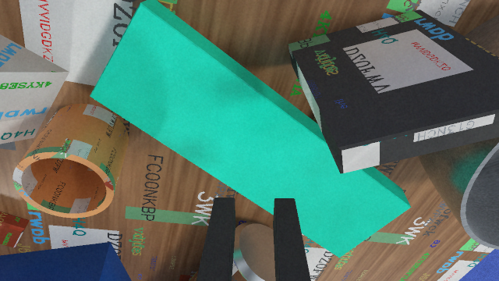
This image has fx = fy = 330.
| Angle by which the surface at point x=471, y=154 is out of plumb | 0° |
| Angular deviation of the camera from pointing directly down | 38° |
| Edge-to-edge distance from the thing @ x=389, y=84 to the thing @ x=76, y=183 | 9.5 cm |
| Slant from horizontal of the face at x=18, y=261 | 90° |
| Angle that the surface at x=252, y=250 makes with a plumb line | 0° |
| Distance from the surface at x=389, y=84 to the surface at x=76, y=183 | 16.1 cm |
